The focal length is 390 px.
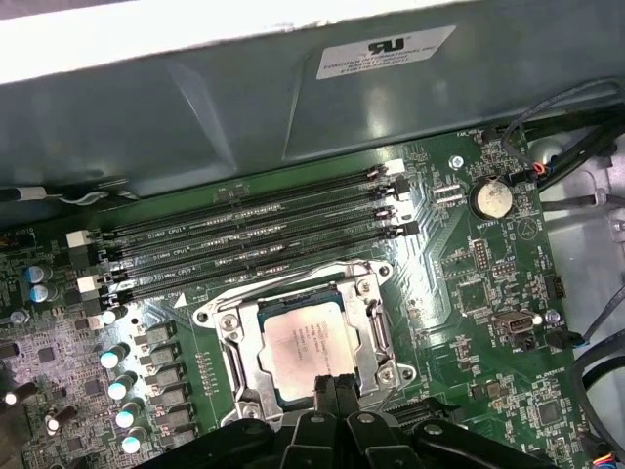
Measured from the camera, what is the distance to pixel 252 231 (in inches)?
7.66

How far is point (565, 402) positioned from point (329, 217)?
17.1cm

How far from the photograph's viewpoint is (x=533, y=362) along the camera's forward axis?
0.21 metres

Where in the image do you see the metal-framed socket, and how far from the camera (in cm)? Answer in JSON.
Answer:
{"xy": [231, 344], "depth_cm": 19.0}

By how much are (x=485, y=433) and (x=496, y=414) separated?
1.2 cm

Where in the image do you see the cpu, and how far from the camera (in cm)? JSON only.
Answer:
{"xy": [308, 346], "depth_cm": 19.1}

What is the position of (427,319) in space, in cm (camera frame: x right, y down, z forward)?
(6.2, 4.3, 20.7)

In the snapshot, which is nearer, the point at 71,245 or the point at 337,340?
the point at 71,245

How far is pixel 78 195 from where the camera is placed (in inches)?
6.36

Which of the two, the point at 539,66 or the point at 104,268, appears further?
the point at 104,268

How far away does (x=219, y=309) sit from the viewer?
19.3 centimetres

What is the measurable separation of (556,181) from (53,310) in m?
0.28

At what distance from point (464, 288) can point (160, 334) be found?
158 millimetres

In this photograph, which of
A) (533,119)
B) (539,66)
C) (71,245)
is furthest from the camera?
(533,119)

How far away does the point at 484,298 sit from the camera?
21.1 centimetres

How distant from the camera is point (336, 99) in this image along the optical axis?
11.4 centimetres

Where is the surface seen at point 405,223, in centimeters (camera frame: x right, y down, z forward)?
(4.7, -0.8, 19.1)

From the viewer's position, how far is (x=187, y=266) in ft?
0.63

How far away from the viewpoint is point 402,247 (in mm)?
205
